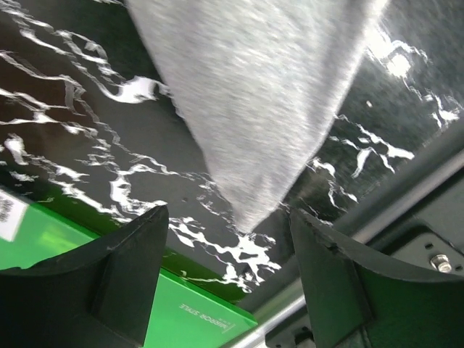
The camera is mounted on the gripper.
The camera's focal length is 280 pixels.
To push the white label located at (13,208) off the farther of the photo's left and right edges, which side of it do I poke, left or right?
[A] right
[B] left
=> [B] left
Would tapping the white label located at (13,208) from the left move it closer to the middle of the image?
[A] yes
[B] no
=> [A] yes
